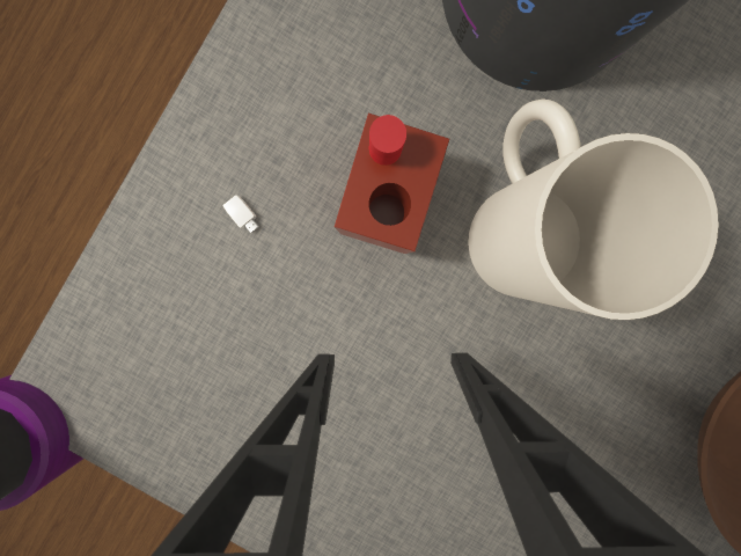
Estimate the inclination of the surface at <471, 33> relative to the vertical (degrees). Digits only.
1
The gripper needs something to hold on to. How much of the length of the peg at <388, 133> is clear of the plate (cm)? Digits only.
2
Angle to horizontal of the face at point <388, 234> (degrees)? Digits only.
1
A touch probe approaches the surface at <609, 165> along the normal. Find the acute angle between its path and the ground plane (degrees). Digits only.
0
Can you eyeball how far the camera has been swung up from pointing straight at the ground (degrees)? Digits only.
3
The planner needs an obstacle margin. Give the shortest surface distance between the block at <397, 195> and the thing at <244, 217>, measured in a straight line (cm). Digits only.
6
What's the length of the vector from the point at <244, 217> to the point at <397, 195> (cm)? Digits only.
11
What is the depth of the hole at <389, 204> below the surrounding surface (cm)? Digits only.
4
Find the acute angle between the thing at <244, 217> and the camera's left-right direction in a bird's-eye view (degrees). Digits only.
51
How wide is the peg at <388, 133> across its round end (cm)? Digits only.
2
